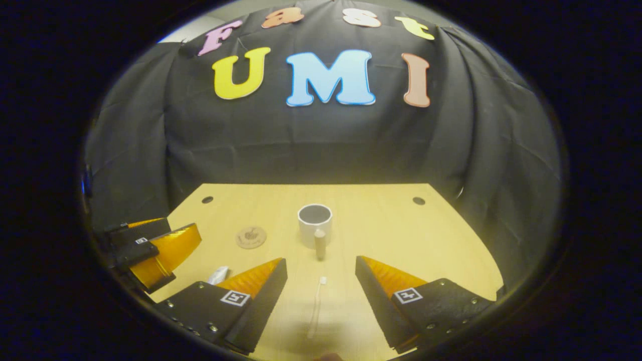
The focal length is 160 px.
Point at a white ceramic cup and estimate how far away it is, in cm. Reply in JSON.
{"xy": [315, 213], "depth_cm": 39.5}
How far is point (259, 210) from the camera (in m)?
0.504
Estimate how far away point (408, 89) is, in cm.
47.0
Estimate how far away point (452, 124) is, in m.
0.512
